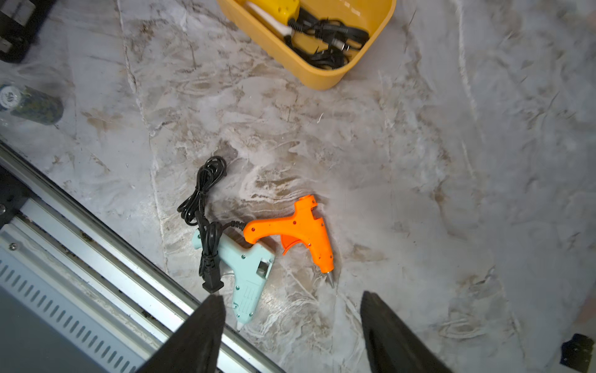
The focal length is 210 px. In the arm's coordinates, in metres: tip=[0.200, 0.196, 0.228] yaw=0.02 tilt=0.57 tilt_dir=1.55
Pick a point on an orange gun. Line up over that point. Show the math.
Orange gun: pixel (299, 228)
Spot straight below the gripper: (291, 239)
Gap right in the image ~ 0.011 m
Gap up in the image ~ 0.015 m
Image right, in the arm's axes = (cos(yaw), sin(yaw)) = (cos(0.02), sin(0.02)) = (1.000, 0.020)
Image up, in the arm's axes = (-sin(yaw), cos(yaw)) = (-0.020, 1.000)
Move = gap right * image right + gap up * image up = 0.011 * (1.000, 0.020) + 0.015 * (-0.020, 1.000) = (0.011, 0.015) m
Target = tip + move = (0.200, 0.196) + (0.011, 0.015) = (0.211, 0.211) m
Length of the move = sqrt(0.011**2 + 0.015**2) = 0.019 m
Lined up before moving (within 0.02 m)? 0.019 < 0.02, so yes
